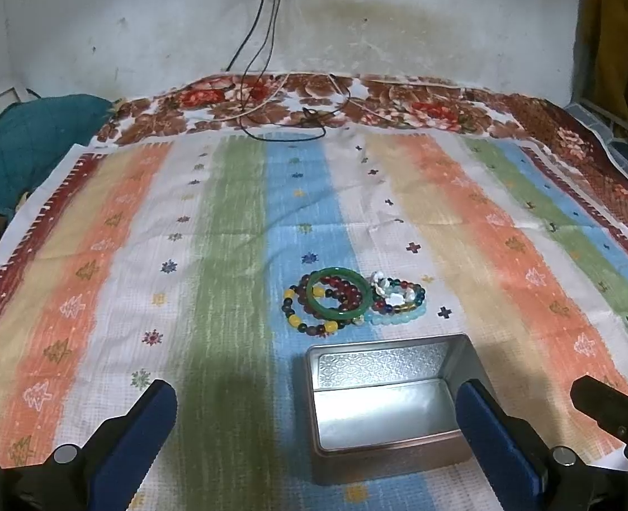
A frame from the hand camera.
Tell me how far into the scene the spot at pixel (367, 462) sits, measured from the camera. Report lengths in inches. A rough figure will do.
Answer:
Approximately 8in
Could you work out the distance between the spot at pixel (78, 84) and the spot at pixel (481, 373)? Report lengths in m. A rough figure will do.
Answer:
Approximately 1.31m
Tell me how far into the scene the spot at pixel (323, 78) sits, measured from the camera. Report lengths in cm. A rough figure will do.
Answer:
Approximately 97cm
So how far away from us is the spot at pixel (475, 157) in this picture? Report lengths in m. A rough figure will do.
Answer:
Approximately 0.75m
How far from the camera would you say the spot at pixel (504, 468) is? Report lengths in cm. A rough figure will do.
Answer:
Approximately 7cm
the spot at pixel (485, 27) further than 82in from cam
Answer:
No
